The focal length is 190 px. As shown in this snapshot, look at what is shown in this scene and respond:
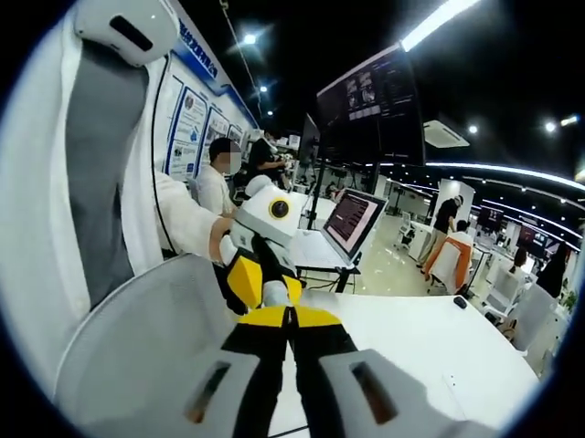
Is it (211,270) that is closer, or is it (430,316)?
(211,270)

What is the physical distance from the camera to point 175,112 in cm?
148.9

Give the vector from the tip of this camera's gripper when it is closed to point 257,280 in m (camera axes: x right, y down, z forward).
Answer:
(-0.031, -0.013, 0.019)

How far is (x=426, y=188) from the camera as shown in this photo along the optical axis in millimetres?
4609

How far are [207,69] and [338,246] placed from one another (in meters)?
2.48

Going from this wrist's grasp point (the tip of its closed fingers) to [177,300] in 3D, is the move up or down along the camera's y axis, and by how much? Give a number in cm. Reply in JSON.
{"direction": "down", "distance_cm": 7.7}

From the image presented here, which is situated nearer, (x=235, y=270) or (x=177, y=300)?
(x=235, y=270)

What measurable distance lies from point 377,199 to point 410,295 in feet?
7.25

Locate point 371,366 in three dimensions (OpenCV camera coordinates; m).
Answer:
(0.028, 0.052, 0.048)

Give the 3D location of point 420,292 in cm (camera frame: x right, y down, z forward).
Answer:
(181.3, 103.4, 212.2)

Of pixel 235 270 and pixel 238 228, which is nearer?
pixel 235 270

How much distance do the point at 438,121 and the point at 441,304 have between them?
2661 mm

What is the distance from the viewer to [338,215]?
81.9 centimetres

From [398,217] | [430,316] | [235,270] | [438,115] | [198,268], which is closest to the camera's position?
[235,270]

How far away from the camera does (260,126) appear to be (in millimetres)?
4331

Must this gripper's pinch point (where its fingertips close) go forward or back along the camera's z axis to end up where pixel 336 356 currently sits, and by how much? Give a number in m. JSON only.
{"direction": "back", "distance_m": 0.068}

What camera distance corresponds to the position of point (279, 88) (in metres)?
3.07

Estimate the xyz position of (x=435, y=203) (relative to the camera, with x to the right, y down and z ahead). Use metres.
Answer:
(4.230, -0.477, 4.516)

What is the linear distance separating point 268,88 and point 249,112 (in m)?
0.66

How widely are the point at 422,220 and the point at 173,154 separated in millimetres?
5749

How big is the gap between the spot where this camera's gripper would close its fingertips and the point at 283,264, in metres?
0.09

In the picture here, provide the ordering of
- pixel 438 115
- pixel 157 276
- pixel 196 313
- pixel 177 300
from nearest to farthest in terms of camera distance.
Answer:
pixel 157 276
pixel 177 300
pixel 196 313
pixel 438 115

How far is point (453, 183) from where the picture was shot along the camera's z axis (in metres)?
4.19

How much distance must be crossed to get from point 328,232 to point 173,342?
716 millimetres

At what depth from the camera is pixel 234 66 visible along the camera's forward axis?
216.7 centimetres

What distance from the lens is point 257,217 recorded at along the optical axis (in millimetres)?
236

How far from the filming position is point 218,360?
51 mm
